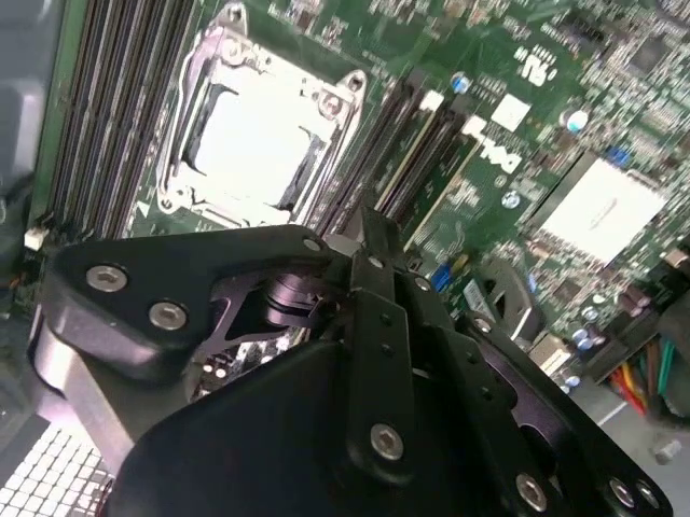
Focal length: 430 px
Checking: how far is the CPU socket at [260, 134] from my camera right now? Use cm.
Depth: 18.9 cm.

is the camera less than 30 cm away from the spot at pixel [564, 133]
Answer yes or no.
Yes

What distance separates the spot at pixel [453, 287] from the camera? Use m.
That's 0.212 m.

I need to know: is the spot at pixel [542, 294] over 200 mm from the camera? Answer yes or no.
Yes

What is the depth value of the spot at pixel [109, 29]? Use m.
Somewhere near 0.174 m.

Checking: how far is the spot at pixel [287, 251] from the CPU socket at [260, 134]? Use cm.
Best guess: 9.6 cm.

